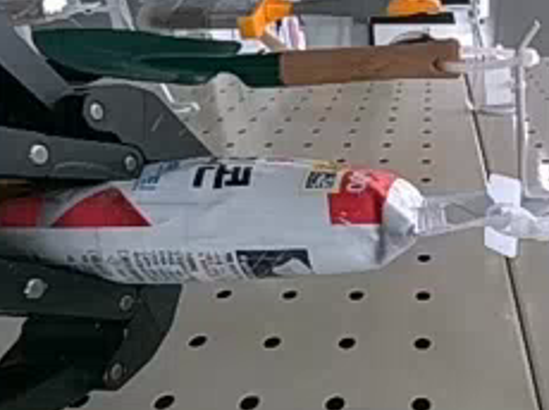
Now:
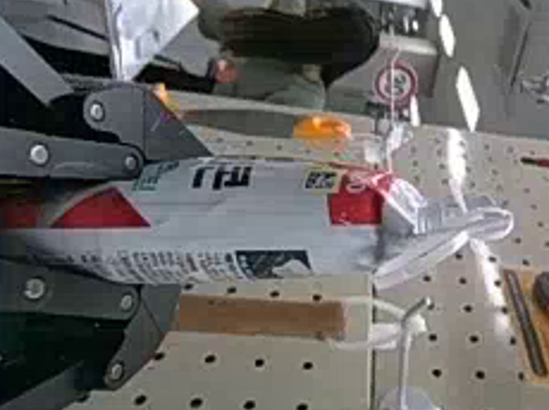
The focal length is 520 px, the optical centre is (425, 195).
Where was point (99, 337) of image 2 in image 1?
on the gripper
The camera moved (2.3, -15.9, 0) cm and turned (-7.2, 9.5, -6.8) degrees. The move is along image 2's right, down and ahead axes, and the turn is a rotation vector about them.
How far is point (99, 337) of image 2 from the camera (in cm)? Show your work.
In image 1: it moves with the camera, so can't triangulate
Depth: about 12.2 cm
